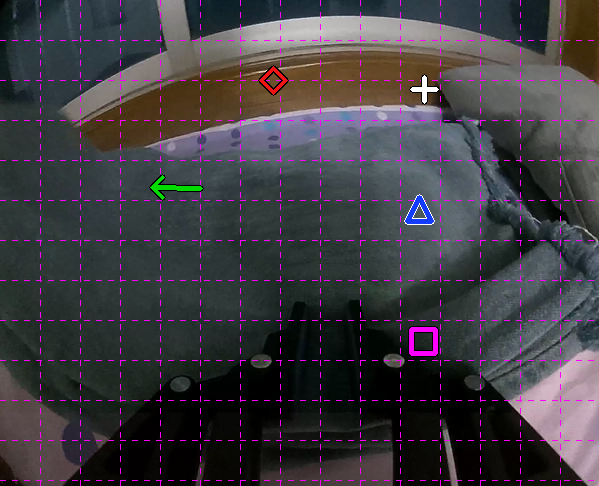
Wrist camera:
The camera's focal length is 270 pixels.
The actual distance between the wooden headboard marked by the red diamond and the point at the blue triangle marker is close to 23.2 cm.
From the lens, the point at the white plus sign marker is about 26.2 cm away.
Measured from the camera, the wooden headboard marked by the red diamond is 26.3 cm away.
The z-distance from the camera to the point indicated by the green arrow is 17.5 cm.
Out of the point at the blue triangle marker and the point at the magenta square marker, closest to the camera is the point at the magenta square marker.
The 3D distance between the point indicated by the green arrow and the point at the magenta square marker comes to 19.7 cm.
